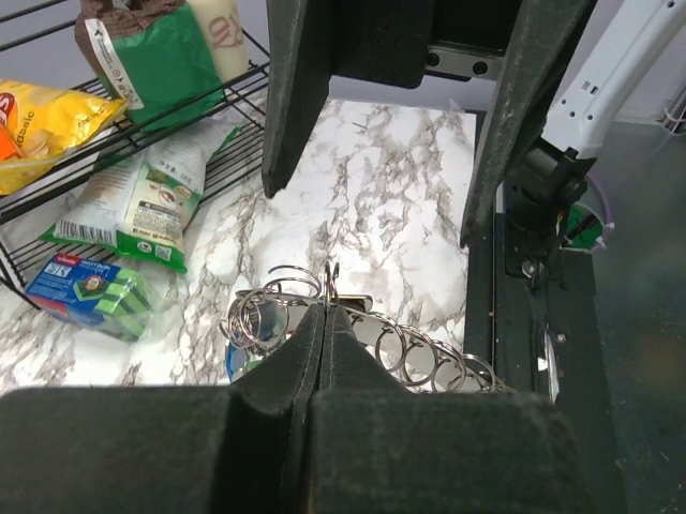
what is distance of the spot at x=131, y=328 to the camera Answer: Approximately 19.2 inches
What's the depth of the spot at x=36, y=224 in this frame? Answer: Approximately 24.5 inches
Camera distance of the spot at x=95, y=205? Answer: Approximately 20.5 inches
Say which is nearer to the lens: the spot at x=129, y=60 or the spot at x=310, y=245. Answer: The spot at x=129, y=60
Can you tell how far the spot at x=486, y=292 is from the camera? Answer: Approximately 21.6 inches
